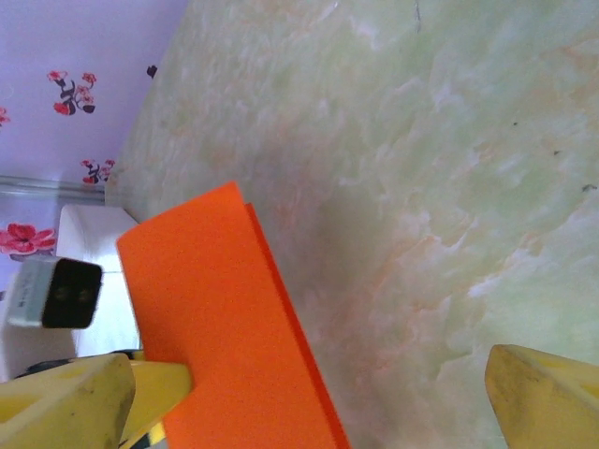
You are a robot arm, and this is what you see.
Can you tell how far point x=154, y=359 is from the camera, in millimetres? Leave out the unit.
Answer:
204
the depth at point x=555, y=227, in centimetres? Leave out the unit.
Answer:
15.2
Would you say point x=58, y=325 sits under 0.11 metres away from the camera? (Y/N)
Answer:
N.
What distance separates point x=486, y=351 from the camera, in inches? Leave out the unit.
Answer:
6.7
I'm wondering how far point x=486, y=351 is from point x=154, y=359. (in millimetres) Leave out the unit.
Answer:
174
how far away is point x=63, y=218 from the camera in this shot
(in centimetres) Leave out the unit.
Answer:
61.5
